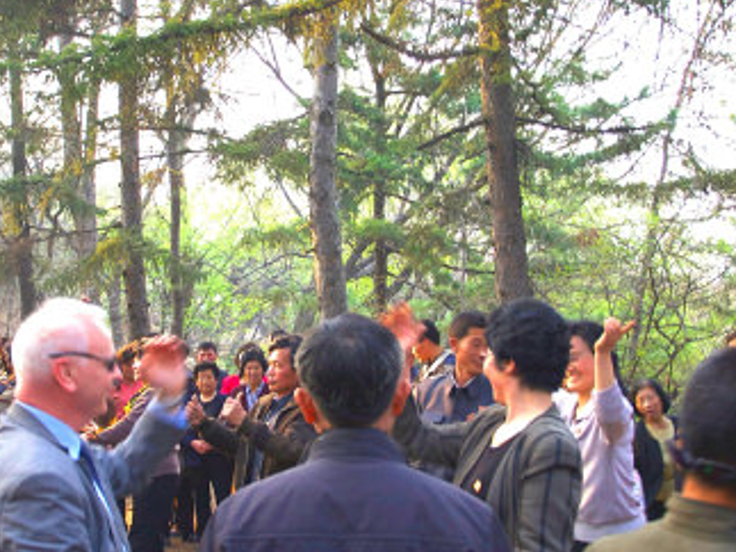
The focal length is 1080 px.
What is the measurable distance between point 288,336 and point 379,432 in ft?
24.9

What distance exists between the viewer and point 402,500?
286cm

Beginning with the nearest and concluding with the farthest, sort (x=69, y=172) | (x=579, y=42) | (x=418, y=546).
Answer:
1. (x=418, y=546)
2. (x=579, y=42)
3. (x=69, y=172)

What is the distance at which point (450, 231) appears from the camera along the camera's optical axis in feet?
52.0

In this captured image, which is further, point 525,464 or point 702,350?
point 702,350

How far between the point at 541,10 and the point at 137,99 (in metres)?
4.19

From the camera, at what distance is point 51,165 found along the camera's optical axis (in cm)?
2124

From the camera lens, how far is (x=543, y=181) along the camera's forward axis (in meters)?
15.9

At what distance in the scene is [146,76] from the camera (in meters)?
9.32

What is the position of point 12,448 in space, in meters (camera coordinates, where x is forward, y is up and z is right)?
(3.17, -0.51, -1.06)

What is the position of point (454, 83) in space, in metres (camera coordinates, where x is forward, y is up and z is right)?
(10.31, 1.83, 0.81)

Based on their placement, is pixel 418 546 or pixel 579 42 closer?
pixel 418 546

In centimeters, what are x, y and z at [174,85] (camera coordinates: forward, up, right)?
(965, 171, -175)

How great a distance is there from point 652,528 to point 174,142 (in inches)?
678

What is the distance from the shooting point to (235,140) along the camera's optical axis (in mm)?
15597

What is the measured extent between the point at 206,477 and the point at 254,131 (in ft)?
17.7

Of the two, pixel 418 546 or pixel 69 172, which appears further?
pixel 69 172

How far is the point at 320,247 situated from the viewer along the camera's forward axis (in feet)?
41.2

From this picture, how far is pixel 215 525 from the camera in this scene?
295 cm

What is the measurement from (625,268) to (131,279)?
7.59 metres

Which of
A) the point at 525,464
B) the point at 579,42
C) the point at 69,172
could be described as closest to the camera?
the point at 525,464

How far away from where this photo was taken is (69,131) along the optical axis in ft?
50.0

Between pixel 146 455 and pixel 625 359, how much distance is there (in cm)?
1252
